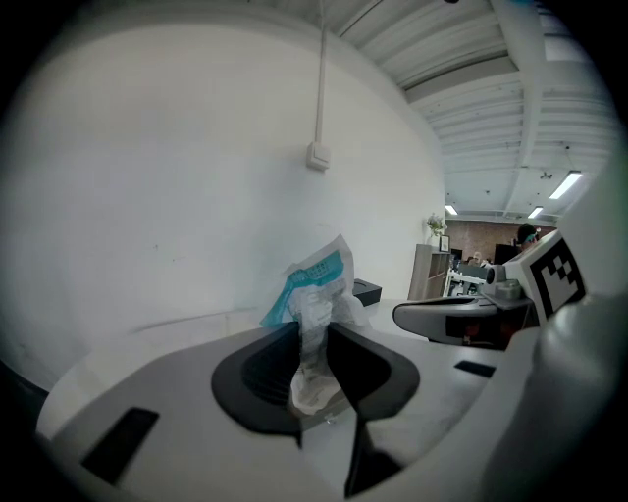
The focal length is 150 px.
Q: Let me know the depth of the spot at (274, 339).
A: 8.3 cm
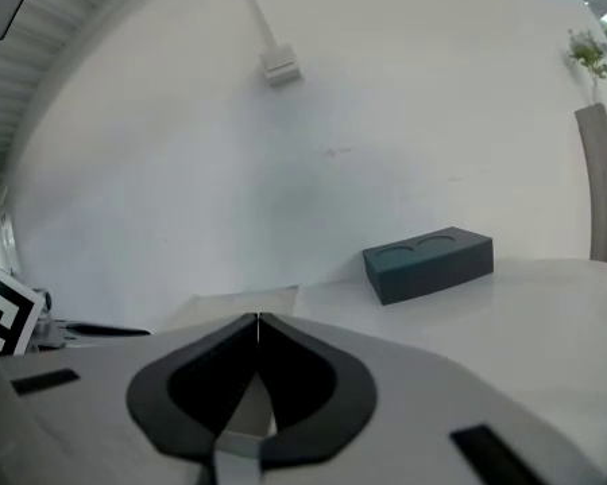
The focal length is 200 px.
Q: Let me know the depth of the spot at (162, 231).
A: 55.8 cm
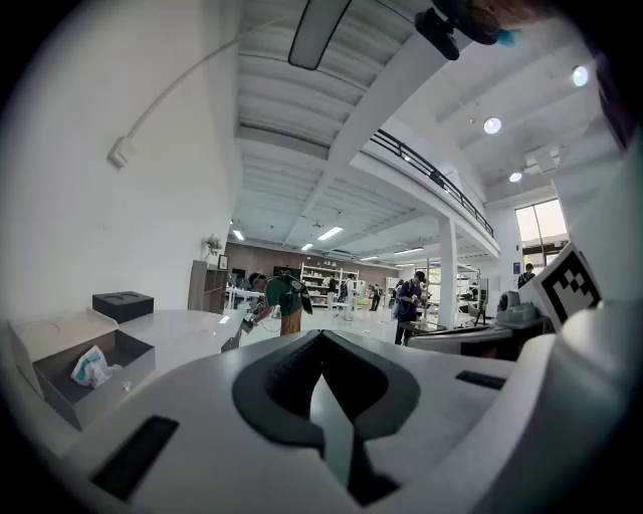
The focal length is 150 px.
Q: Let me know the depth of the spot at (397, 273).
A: 495.9 cm
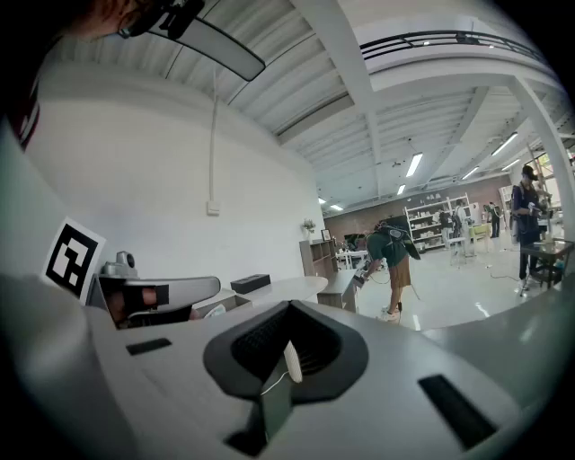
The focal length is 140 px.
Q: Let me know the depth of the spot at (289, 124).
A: 153.0 cm
